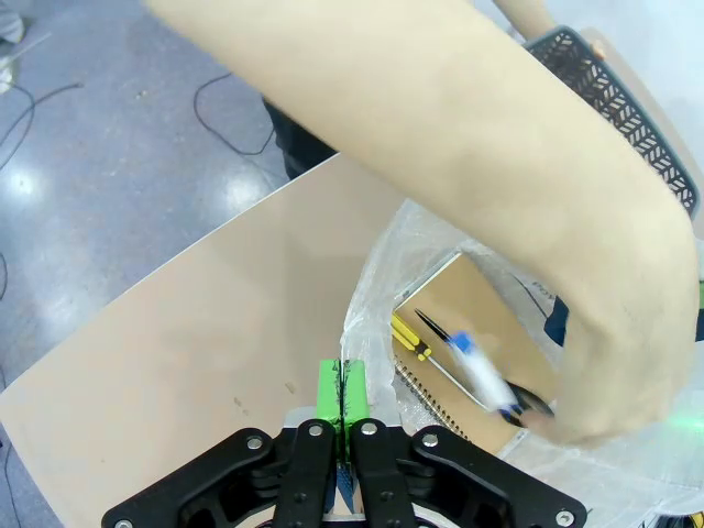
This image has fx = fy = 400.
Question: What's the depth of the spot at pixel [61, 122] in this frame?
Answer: Its depth is about 1.302 m.

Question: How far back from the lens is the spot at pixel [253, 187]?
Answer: 1.321 m.

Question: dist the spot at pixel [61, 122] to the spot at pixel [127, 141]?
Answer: That's roughly 0.393 m.

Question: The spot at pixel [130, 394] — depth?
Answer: It's about 0.385 m away.

